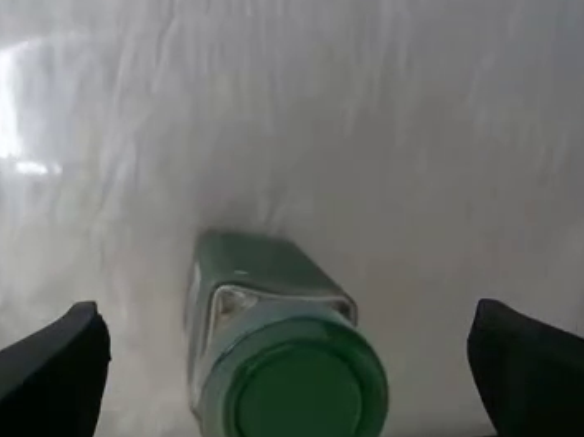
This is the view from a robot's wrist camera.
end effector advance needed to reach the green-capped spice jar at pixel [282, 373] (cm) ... 2.1
